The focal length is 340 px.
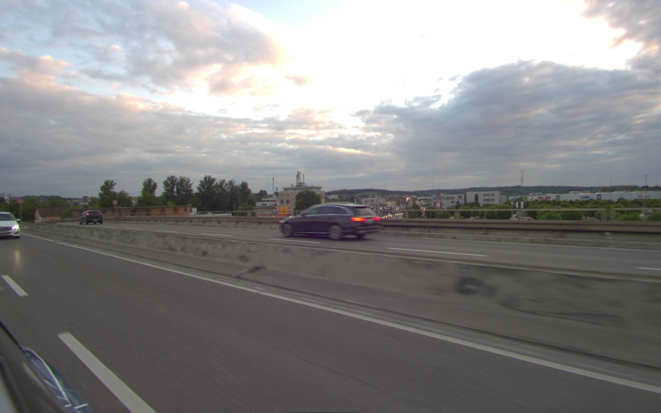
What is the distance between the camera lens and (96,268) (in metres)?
8.90

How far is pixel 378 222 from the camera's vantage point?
12.5m

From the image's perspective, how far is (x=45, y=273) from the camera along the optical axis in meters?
8.21

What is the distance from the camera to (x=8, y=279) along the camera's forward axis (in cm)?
753

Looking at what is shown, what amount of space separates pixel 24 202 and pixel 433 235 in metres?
44.6

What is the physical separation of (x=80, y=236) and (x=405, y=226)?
1740cm

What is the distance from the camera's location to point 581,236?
11602 mm

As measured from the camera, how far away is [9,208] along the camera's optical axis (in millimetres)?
37179

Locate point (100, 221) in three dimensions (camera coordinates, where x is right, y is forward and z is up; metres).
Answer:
(-25.38, 38.80, -1.80)

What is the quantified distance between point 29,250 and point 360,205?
13.2 m

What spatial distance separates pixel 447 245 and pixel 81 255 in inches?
487

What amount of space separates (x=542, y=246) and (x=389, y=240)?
513 centimetres

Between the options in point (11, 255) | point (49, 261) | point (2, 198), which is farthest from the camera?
point (2, 198)

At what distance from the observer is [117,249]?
1289 centimetres

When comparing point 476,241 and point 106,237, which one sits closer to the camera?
point 476,241

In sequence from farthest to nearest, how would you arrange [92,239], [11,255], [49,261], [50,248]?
[92,239], [50,248], [11,255], [49,261]

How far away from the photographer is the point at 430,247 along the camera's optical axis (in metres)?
11.0

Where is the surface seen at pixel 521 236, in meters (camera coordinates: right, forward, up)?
(6.99, 12.25, -1.10)

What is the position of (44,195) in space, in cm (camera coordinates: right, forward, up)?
(-3205, 3924, 106)

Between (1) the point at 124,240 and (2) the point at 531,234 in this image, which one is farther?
(1) the point at 124,240

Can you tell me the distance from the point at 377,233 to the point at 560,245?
5.89m

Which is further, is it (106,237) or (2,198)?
(2,198)

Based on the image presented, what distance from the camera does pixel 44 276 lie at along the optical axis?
7.84 metres
